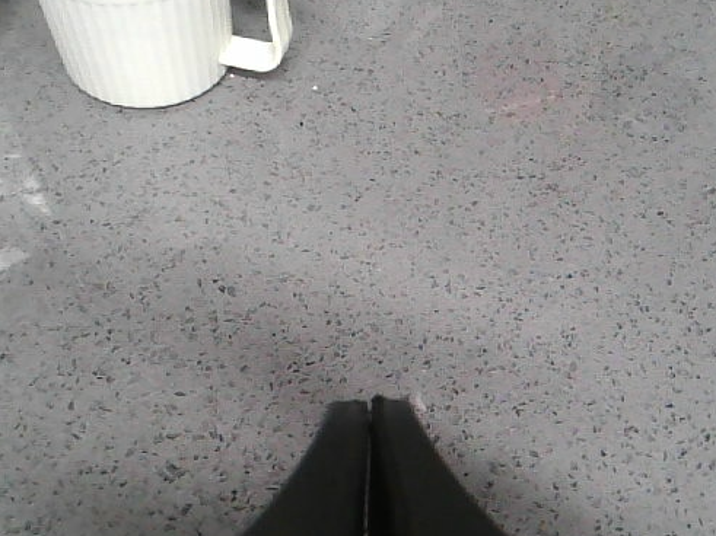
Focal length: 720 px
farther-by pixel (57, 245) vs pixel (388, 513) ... 19.6 cm
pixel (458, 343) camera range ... 26.2 cm
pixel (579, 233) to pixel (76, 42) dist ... 21.8 cm
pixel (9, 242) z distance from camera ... 27.5 cm
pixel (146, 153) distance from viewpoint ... 30.5 cm
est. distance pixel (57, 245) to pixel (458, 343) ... 15.6 cm
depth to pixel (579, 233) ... 29.6 cm
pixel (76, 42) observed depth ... 29.3 cm
